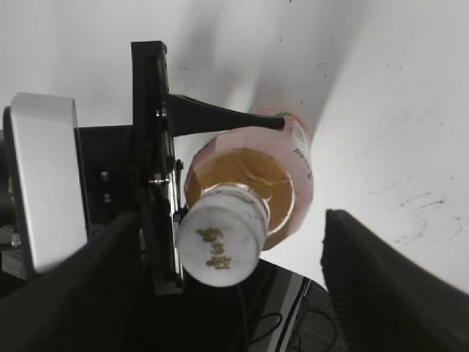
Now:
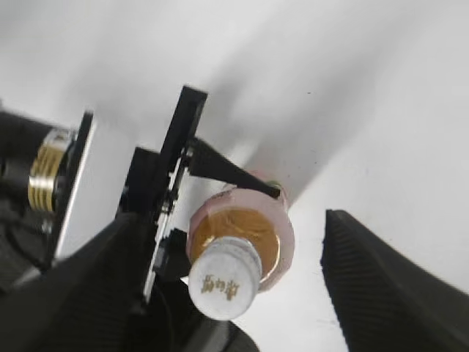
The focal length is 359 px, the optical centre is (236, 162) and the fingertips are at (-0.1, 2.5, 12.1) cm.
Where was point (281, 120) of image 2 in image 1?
[274, 43]
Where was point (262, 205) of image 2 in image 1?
[257, 142]
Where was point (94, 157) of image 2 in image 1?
[30, 150]
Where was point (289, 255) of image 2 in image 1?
[309, 189]
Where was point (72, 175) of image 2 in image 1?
[16, 178]
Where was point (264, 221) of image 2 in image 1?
[263, 159]
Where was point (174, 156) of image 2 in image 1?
[150, 123]
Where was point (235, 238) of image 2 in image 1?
[224, 190]
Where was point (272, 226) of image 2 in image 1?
[275, 162]
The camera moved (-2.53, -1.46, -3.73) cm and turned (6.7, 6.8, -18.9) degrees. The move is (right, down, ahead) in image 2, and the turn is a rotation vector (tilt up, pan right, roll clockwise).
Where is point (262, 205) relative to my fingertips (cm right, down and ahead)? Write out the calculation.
Match in image 1: (257, 142)
Lens distortion: small
Without the rotation = (257, 142) rotated by (-6.7, -6.8, 18.9) degrees = (214, 184)
Disparity in x = 214 - 262 = -48 px
Pixels from centre = 214 - 236 = -22 px
Depth = (focal length * move right - pixels from centre * move ahead) / disparity = (359 * (-2.53) - (-22) * (-3.73)) / (-48) = (-908.27 - 82.06) / (-48) = -990.33 / (-48) = 20.6 cm
Right of the camera = (x - centre x) * depth / focal length = (262 - 236) * 20.6 / 359 = 1.5 cm
Down from the camera = (y - centre y) * depth / focal length = (205 - 162) * 20.6 / 359 = 2.5 cm
Offset = (right, down, depth) - fingertips = (1.5, 2.5, 20.6) - (-0.1, 2.5, 12.1) = (1.6, 0.0, 8.5) cm
Would closing now pinch that exact spot? no
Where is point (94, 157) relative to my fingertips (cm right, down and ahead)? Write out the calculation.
Match in image 1: (30, 150)
Lens distortion: small
Without the rotation = (30, 150) rotated by (-6.7, -6.8, 18.9) degrees = (-19, 114)
Disparity in x = -19 - 94 = -113 px
Pixels from centre = -19 - 236 = -255 px
Depth = (focal length * move right - pixels from centre * move ahead) / disparity = (359 * (-2.53) - (-255) * (-3.73)) / (-113) = (-908.27 - 951.15) / (-113) = -1859.42 / (-113) = 16.5 cm
Right of the camera = (x - centre x) * depth / focal length = (94 - 236) * 16.5 / 359 = -6.5 cm
Down from the camera = (y - centre y) * depth / focal length = (157 - 162) * 16.5 / 359 = -0.2 cm
Offset = (right, down, depth) - fingertips = (-6.5, -0.2, 16.5) - (-0.1, 2.5, 12.1) = (-6.4, -2.7, 4.4) cm
Would closing now pinch that exact spot? no
